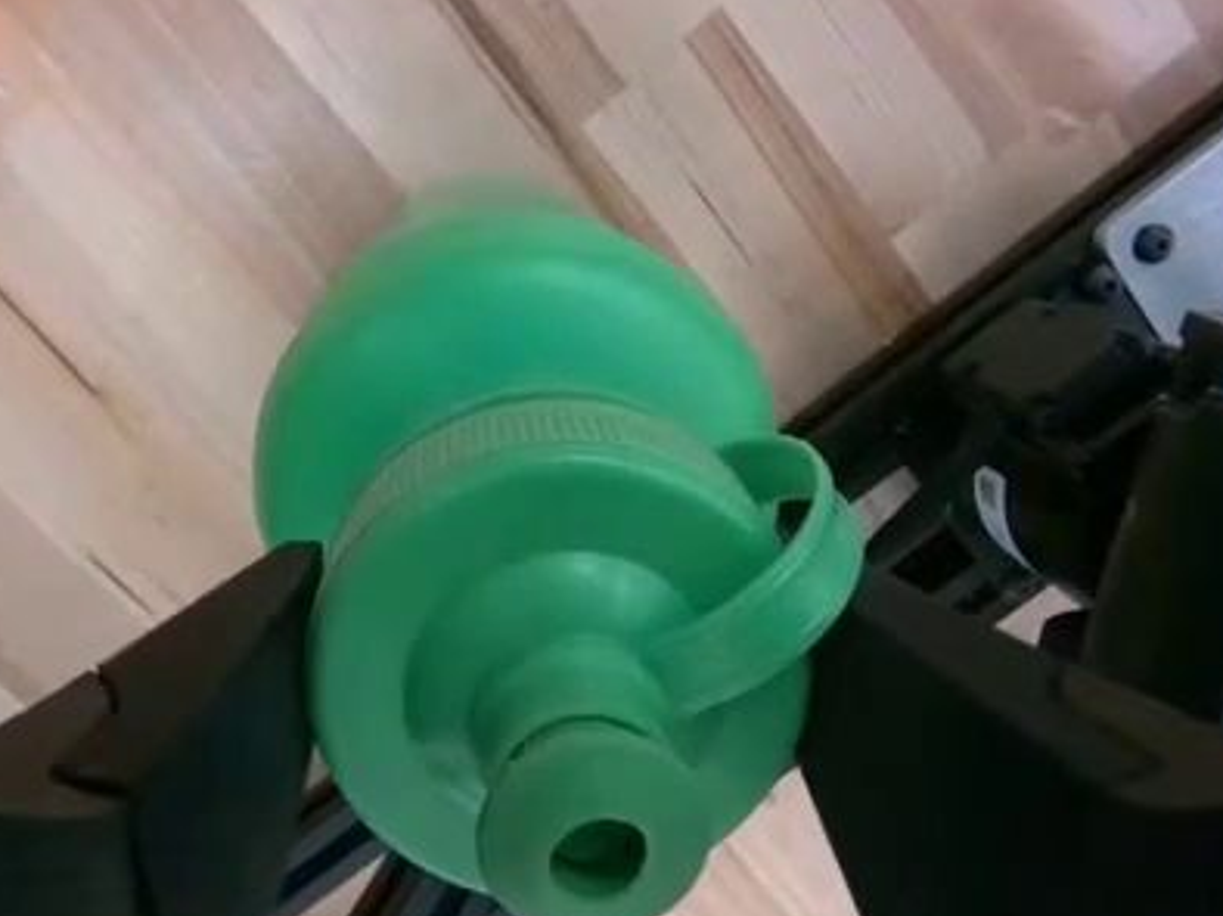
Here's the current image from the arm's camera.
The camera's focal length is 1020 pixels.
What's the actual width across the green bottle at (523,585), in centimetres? 7.5 centimetres
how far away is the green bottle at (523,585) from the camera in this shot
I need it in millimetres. 90 millimetres
